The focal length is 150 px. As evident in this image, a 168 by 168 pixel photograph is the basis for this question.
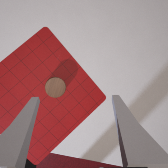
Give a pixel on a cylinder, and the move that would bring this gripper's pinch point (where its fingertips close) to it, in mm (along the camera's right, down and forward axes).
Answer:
[55, 87], offset (-65, -5, 250)

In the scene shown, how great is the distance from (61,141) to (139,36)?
38.9 centimetres

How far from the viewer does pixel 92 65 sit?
1.463 ft

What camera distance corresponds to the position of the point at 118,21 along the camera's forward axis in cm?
45.6

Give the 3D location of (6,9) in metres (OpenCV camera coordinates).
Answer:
(-0.193, -0.185, 0.386)

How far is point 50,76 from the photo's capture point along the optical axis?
16.56 inches

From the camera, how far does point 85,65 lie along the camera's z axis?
0.441 metres

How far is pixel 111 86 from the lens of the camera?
464 mm

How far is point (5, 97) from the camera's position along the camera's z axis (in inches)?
15.67

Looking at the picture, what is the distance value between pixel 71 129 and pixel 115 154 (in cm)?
16.7

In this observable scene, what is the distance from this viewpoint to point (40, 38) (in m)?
0.408

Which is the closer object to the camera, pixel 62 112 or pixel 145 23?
pixel 62 112

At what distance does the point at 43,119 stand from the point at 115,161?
262 millimetres

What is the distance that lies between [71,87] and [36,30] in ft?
0.581

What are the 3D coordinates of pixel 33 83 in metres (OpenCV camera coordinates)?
(-0.135, 0.000, 0.411)

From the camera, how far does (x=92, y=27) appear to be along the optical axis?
1.440 ft
